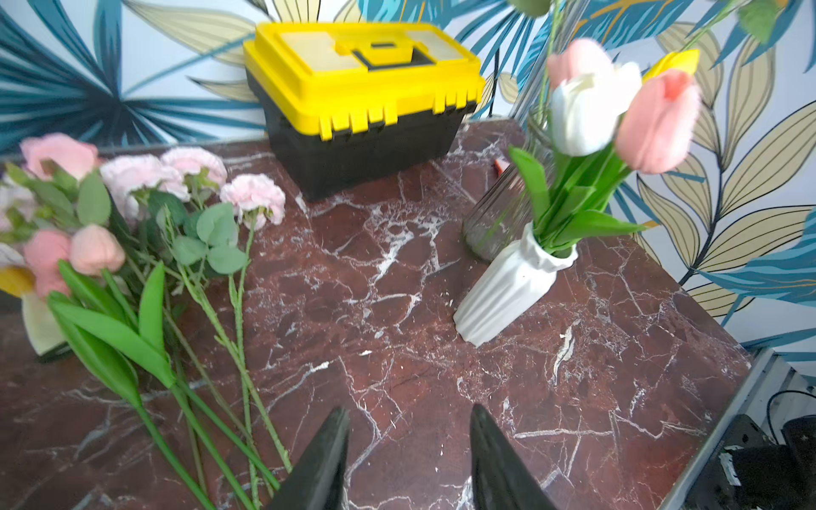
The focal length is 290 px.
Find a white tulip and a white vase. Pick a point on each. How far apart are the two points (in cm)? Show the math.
White tulip: at (590, 100), depth: about 15.1 cm
White vase: at (522, 271), depth: about 27.8 cm
Gap in the image plane: about 9.4 cm
Depth gap = 27.8 - 15.1 = 12.7 cm
Distance = sqrt(gap in the image plane^2 + depth gap^2) = sqrt(9.4^2 + 12.7^2) = 15.8 cm
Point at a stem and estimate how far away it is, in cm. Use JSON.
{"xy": [160, 441], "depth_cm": 24.9}
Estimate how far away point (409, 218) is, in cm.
49.9
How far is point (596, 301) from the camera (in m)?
0.501
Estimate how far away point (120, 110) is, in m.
0.422
